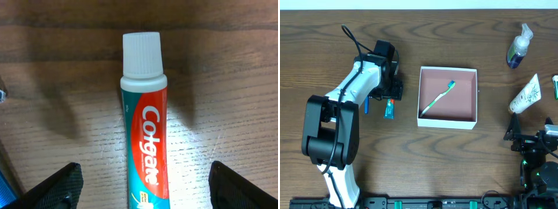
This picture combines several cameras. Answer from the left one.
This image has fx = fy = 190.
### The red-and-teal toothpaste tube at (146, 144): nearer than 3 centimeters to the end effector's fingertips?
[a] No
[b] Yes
b

